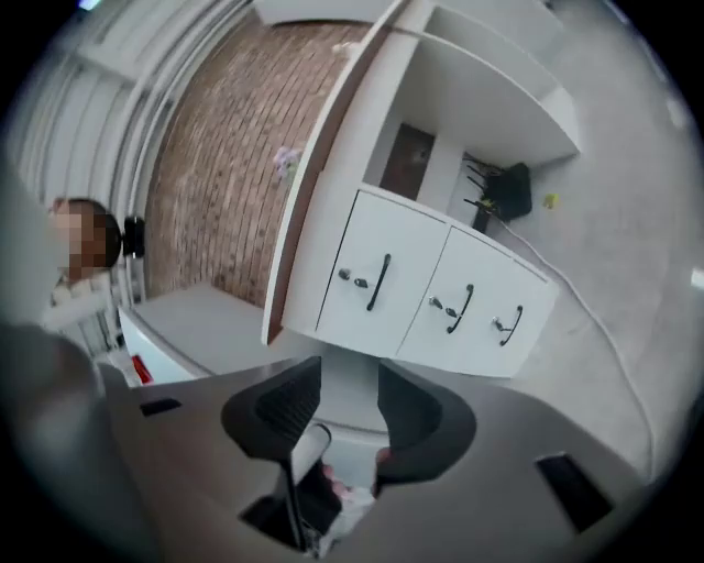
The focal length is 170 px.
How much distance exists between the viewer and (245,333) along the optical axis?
64.5cm

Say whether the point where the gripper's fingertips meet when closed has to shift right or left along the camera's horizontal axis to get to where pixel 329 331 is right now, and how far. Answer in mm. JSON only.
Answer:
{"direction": "left", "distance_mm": 36}

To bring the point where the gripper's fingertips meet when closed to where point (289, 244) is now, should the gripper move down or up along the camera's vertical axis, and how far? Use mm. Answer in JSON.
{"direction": "up", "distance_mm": 110}

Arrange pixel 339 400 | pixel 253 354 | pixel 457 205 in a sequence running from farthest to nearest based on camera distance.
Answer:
pixel 457 205
pixel 253 354
pixel 339 400

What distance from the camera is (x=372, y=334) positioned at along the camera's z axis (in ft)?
1.121

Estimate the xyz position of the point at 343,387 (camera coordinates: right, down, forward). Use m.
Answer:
(-0.021, 0.405, 0.551)

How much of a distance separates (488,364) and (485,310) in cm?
18.3

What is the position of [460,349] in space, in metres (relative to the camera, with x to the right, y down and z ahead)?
(0.267, 0.172, 0.341)

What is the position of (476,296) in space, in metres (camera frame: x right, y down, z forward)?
(0.277, 0.040, 0.310)

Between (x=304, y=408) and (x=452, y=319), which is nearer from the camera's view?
(x=304, y=408)

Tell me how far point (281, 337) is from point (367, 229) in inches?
26.06

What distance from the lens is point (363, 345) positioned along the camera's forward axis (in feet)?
1.145

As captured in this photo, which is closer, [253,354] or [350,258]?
[350,258]

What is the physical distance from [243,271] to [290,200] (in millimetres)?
867

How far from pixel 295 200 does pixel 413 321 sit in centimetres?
31.4

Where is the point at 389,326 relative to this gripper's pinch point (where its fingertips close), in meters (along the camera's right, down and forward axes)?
(0.091, 0.047, 0.228)

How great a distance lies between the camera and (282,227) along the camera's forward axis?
241 millimetres

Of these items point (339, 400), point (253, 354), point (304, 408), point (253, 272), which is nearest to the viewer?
point (304, 408)

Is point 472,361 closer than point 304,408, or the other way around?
point 304,408

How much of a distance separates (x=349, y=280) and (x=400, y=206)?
16.8 cm

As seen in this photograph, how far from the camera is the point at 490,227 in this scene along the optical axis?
684mm

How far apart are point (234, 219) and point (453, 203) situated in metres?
1.167

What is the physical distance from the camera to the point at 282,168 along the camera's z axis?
0.589 metres

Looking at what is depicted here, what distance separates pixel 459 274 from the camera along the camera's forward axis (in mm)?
302

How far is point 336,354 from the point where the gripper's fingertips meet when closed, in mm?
694

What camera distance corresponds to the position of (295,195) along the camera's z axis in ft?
0.752

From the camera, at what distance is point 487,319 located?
1.056 ft
